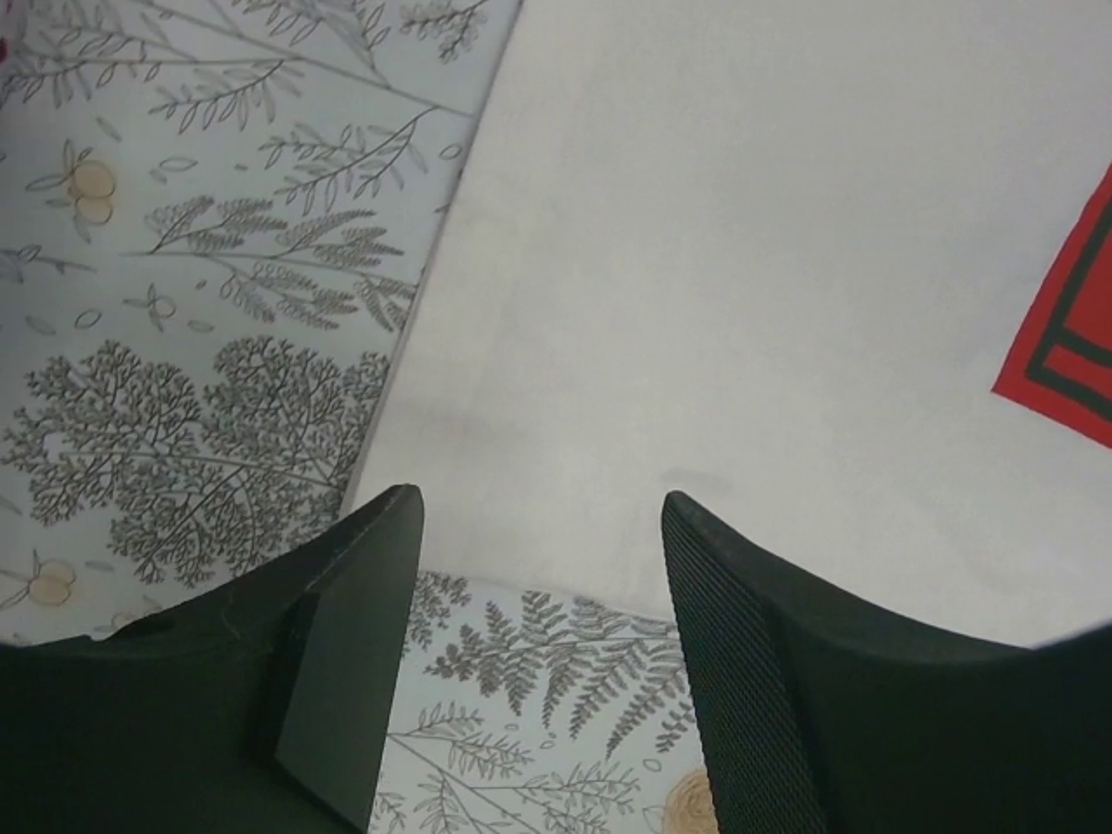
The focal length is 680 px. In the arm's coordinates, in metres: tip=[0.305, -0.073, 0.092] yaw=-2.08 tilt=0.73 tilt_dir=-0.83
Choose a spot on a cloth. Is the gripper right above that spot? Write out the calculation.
Cloth: at (754, 235)
Going straight down, the gripper lands at: (476, 435)
Offset right in the picture ~ 0.094 m
Offset up in the picture ~ 0.065 m
Picture right, in the arm's axes = (cos(yaw), sin(yaw)) = (cos(-2.08), sin(-2.08)) = (-0.487, -0.873)
Picture up, in the arm's axes = (-sin(yaw), cos(yaw)) = (0.873, -0.487)
Move = offset right * picture right + offset up * picture up = 0.094 * (-0.487, -0.873) + 0.065 * (0.873, -0.487) = (0.011, -0.114) m
New position = tip + move = (0.305, -0.073) + (0.011, -0.114) = (0.316, -0.187) m
Distance to move = sqrt(0.011**2 + (-0.114)**2) = 0.115 m
Lined up (within 0.02 m)? 0.115 >= 0.02, so no
